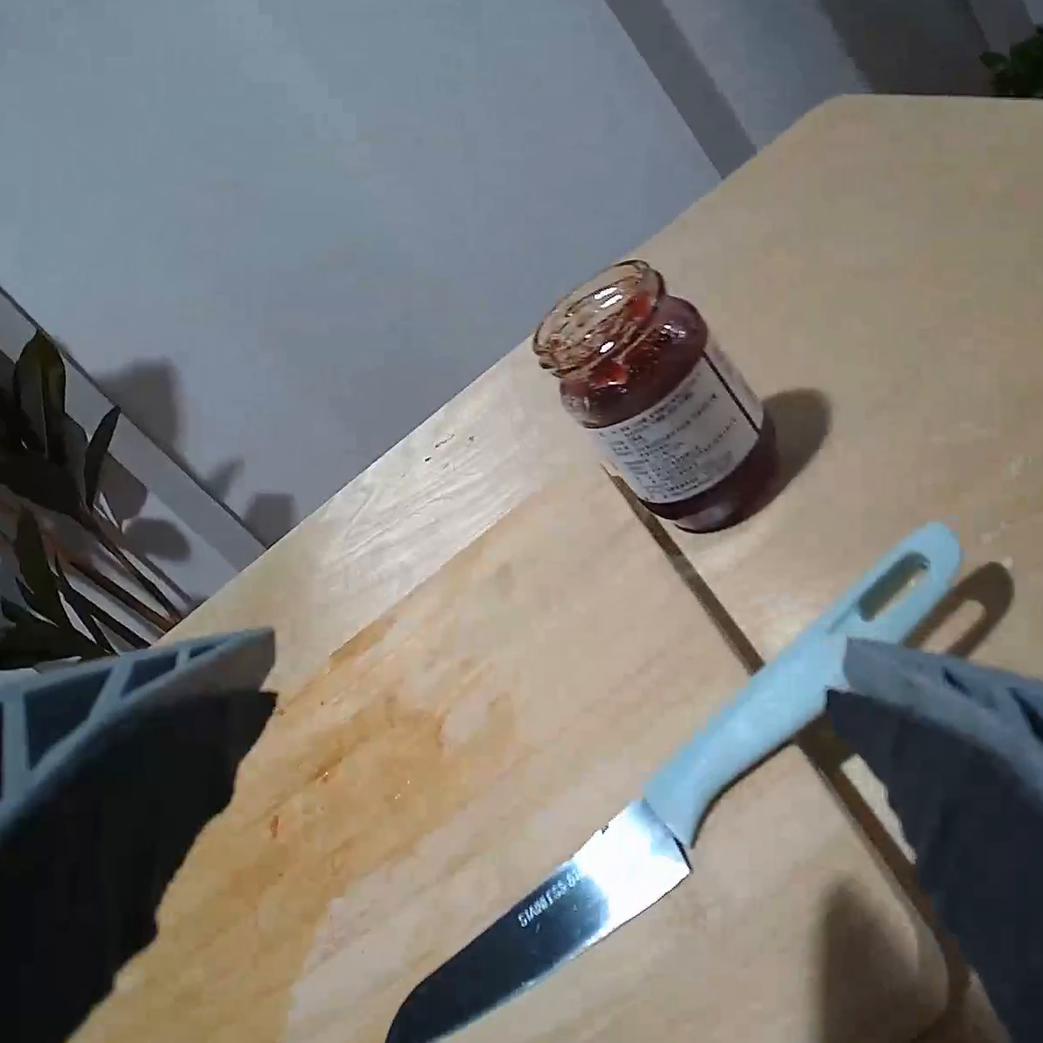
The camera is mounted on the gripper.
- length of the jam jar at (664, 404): 3.9 inches
